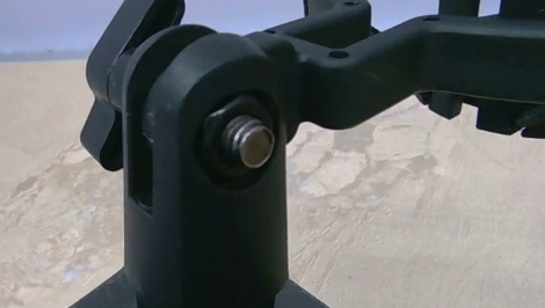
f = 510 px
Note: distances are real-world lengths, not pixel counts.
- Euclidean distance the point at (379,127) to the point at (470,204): 7.5 centimetres
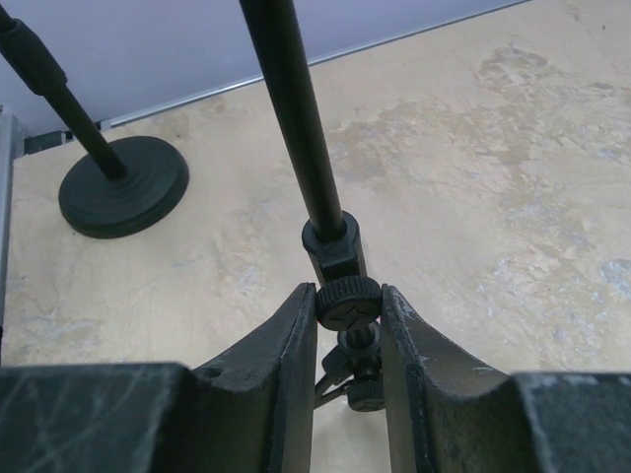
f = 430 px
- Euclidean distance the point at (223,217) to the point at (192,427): 33.2 centimetres
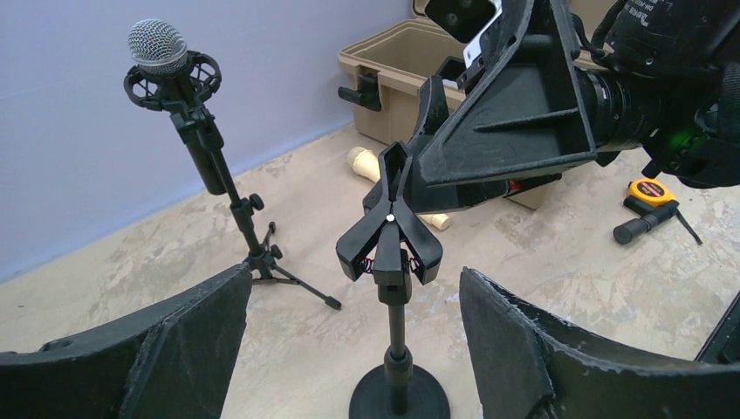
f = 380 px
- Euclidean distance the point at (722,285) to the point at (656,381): 63.2 centimetres
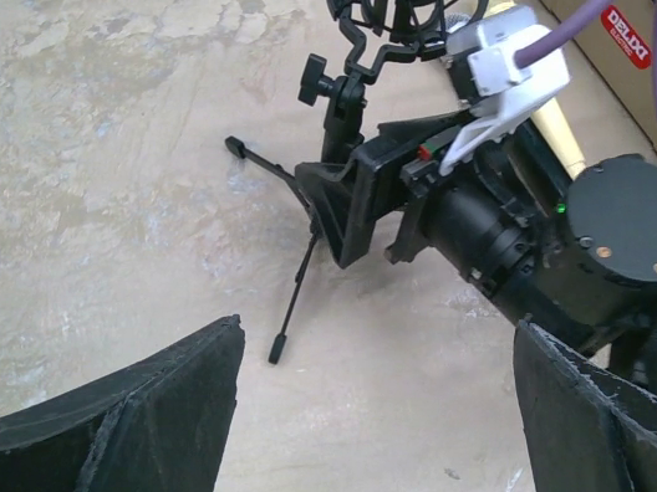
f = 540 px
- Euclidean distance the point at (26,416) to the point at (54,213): 39.7 centimetres
